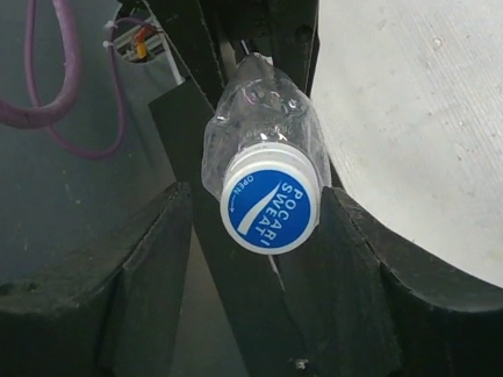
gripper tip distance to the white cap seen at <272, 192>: 0.7 cm.
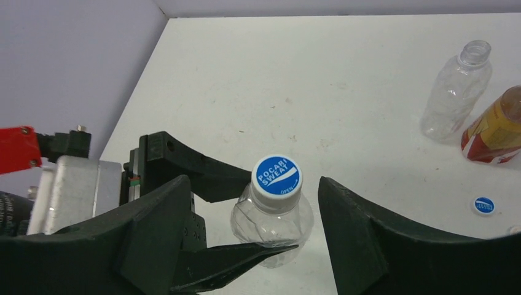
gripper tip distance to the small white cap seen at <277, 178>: 1.4 cm.
